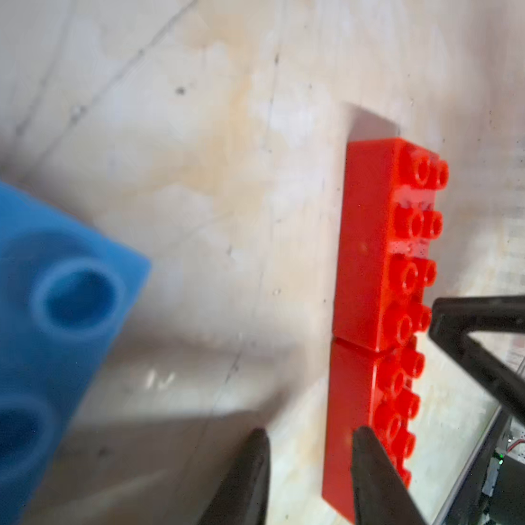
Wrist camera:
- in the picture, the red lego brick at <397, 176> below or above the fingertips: Above
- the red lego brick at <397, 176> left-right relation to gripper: Right
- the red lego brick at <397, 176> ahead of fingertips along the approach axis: 0.03 meters
